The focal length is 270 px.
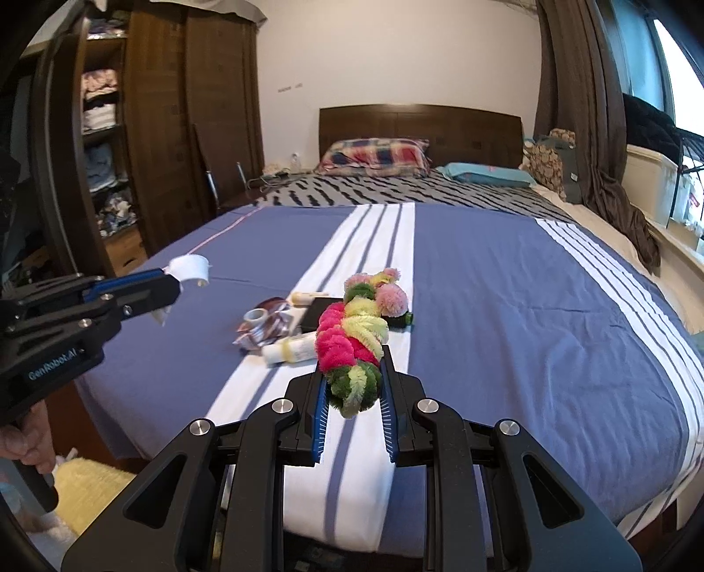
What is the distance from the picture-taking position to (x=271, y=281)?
489mm

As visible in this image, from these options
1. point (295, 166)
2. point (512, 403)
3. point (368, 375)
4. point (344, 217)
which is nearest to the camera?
point (368, 375)

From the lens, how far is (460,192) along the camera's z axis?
43.06 inches

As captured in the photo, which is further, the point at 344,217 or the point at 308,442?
the point at 344,217

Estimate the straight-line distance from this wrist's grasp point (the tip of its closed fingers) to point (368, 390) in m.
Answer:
0.033

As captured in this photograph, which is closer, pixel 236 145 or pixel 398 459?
pixel 398 459

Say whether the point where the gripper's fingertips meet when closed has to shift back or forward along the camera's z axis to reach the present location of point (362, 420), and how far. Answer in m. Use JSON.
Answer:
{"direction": "forward", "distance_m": 0.106}

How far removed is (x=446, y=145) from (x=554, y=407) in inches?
71.61

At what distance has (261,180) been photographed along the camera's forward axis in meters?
1.796

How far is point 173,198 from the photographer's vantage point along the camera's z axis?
1.290m

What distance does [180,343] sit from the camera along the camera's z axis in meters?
0.345

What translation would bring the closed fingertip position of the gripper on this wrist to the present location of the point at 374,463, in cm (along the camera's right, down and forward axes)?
(1.9, 11.2, 6.9)

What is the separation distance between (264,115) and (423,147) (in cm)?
132.8

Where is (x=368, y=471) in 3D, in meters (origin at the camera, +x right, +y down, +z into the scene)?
(0.014, 0.154, 0.194)

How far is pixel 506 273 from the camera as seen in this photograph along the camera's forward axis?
1.528ft

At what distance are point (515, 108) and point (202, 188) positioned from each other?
2220mm

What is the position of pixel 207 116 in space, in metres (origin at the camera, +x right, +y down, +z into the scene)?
(-0.945, -1.143, 1.337)

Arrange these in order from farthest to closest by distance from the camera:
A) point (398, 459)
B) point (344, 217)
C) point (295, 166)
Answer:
point (295, 166) > point (344, 217) > point (398, 459)

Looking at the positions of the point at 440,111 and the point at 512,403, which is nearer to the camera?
the point at 512,403

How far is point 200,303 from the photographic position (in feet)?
1.440

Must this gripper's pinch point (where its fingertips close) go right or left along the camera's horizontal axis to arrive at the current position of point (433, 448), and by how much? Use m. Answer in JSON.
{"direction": "right", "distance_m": 0.020}

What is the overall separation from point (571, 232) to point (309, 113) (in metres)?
1.914

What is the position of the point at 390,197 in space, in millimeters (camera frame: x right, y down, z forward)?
(157, -365, 1024)

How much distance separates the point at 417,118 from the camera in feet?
5.091

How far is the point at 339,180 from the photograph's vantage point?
56.66 inches

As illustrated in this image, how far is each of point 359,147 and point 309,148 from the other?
614 millimetres

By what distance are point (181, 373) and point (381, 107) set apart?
1.938 meters
